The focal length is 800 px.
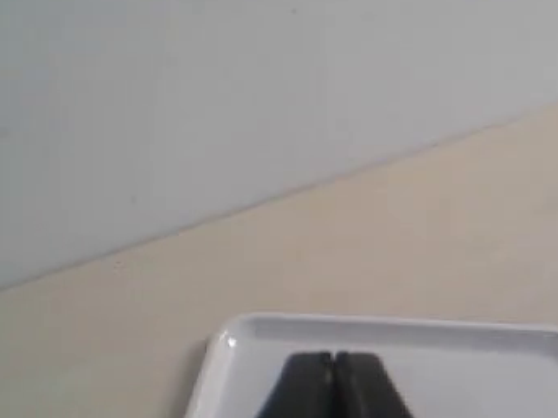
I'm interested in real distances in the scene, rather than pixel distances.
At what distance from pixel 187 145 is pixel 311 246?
0.427 feet

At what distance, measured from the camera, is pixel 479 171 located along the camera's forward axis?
29.29 inches

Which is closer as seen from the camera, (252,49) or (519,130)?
(252,49)

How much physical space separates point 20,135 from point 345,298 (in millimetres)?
263

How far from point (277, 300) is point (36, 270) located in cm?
19.3

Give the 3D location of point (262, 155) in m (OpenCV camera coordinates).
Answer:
(-0.014, -0.046, 0.688)

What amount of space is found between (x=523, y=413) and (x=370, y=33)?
341mm

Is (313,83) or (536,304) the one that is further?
(313,83)

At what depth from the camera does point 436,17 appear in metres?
0.701

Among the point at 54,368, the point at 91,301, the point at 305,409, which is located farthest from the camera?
the point at 91,301

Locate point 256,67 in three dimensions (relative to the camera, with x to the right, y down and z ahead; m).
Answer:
(-0.018, -0.113, 0.642)

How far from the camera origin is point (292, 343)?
1.842 ft

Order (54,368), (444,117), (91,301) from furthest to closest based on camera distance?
(444,117) → (91,301) → (54,368)

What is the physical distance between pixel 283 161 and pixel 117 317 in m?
0.198

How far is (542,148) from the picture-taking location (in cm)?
76.9

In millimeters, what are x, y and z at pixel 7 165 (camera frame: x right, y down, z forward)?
(-194, -32, 591)

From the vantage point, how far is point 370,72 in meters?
0.697

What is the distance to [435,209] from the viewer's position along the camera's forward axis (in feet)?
2.280

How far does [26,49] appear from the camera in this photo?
55.6cm

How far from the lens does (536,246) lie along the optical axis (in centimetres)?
63.7

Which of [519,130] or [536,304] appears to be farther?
[519,130]

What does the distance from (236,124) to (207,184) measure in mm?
57

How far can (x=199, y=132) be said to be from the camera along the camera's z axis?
0.649 meters
